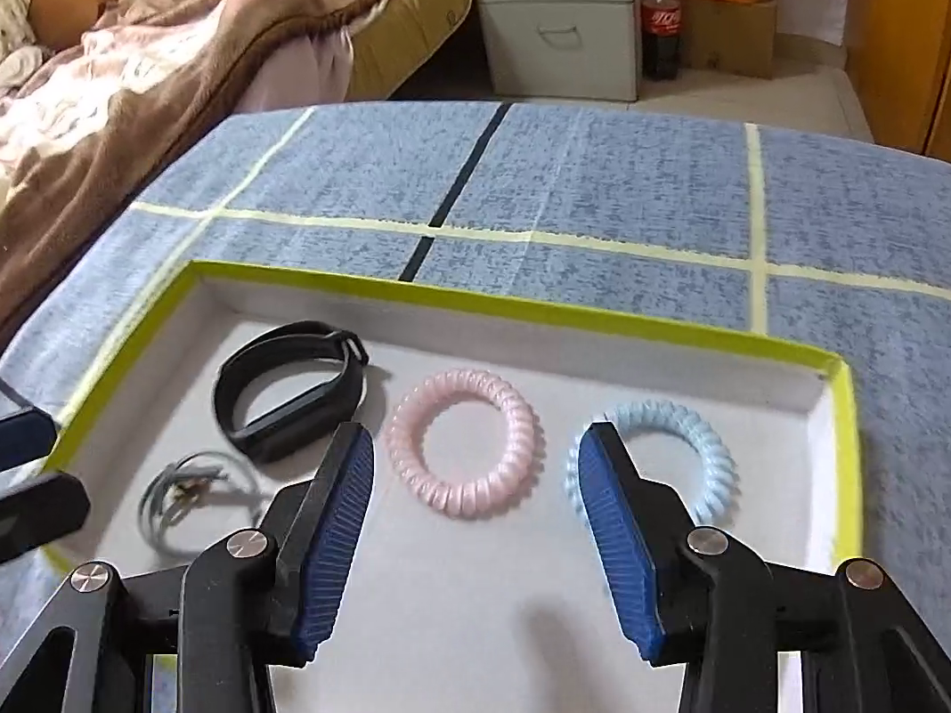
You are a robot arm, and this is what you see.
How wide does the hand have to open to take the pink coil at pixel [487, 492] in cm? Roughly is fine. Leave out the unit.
5

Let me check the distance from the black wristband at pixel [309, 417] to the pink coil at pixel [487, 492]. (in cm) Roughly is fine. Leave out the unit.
7

